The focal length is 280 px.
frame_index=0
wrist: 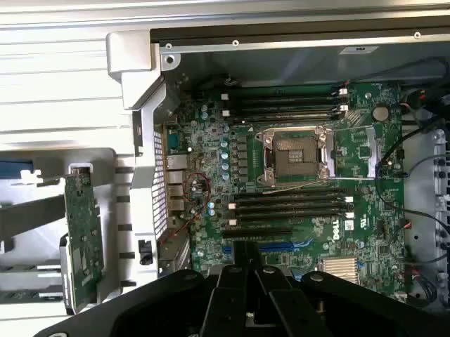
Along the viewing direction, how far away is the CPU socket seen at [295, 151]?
The depth is 0.358 meters.
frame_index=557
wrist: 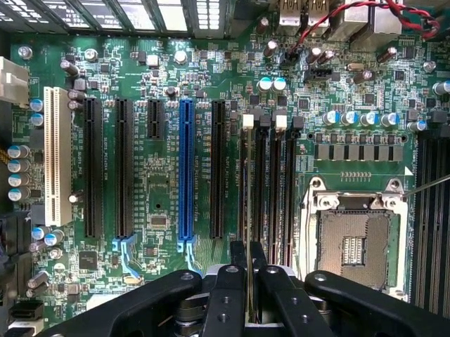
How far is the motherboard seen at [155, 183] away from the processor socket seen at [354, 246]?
I'd say 0.145 meters.
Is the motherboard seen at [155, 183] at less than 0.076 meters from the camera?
No.
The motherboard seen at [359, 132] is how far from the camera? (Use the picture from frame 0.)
Roughly 0.358 meters.
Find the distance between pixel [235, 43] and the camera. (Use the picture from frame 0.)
Roughly 0.206 meters from the viewpoint.
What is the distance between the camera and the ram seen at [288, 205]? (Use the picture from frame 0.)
Close to 0.359 meters.
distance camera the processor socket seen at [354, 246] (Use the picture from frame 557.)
Somewhere near 0.192 meters.
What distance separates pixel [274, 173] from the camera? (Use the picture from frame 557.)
Maybe 0.186 meters.
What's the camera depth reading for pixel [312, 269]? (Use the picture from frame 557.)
Depth: 0.191 meters.
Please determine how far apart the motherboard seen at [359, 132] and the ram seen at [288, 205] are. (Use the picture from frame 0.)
My estimate is 0.132 meters.
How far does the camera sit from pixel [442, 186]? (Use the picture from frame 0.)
Maybe 0.348 meters.
